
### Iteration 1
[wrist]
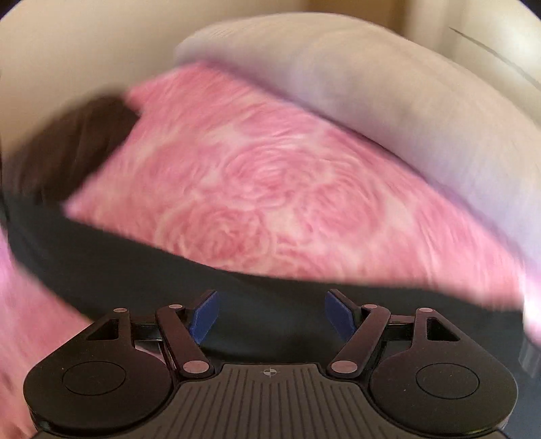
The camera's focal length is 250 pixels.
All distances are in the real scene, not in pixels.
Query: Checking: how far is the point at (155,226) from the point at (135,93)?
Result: About 15.8 inches apart.
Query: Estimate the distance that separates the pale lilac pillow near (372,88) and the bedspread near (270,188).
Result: Around 8.7 inches.
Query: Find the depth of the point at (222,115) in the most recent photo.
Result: Looks like 15.3 inches.
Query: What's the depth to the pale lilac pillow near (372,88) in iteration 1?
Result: Its depth is about 11.8 inches.

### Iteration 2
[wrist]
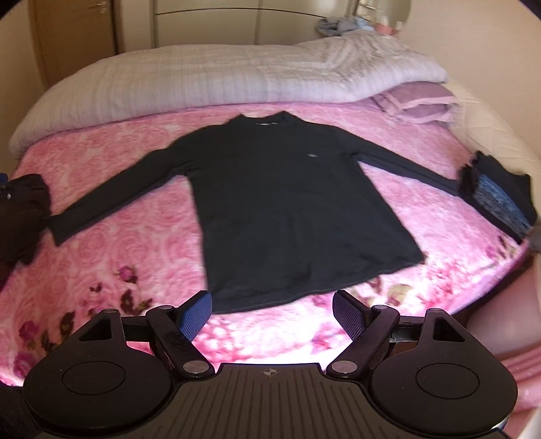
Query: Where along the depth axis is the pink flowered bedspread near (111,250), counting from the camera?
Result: I'd say 18.0 inches.
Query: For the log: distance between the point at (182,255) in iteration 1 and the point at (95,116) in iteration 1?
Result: Around 14.0 inches, point to point.
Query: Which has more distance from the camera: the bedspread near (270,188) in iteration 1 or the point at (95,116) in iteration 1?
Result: Probably the point at (95,116) in iteration 1.
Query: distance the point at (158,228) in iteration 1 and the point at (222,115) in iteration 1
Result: About 9.4 inches apart.
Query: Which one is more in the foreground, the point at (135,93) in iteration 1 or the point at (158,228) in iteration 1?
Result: Looks like the point at (158,228) in iteration 1.
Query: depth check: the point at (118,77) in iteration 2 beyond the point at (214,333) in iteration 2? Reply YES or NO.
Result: YES
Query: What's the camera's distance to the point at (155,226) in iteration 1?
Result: Close to 10.2 inches.
